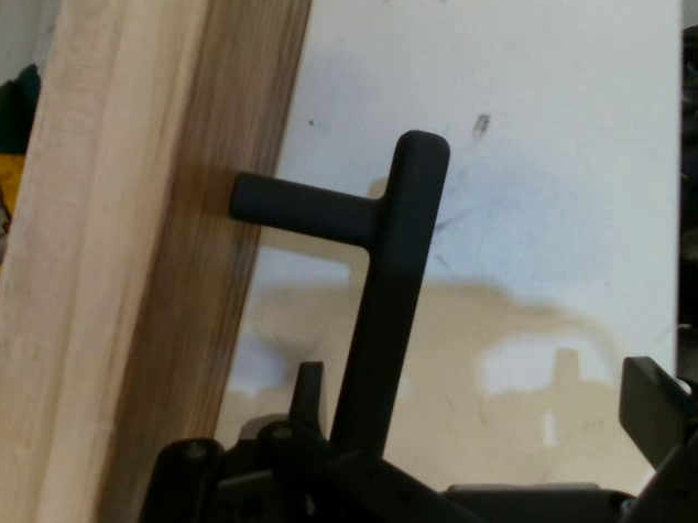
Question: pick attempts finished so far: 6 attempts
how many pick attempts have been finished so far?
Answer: 6 pick attempts have been finished so far.

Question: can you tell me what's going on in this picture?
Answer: a black t-shaped piece lies across a pale, smudged surface next to a wooden beam, with dark gripper parts along the bottom edge.

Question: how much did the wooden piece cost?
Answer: can't tell from a photo

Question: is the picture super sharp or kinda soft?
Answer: a bit soft and grainy

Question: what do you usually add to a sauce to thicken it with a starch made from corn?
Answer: cornstarch

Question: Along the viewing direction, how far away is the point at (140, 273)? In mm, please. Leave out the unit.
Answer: 130

